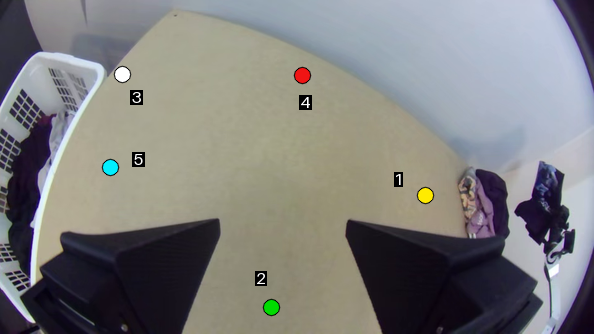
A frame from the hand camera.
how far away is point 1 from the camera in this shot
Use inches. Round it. 17 inches
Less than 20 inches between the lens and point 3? Yes
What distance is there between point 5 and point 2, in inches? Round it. 12 inches
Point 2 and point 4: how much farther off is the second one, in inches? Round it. 6 inches
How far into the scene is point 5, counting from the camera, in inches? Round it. 9 inches
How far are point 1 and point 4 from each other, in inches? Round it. 16 inches
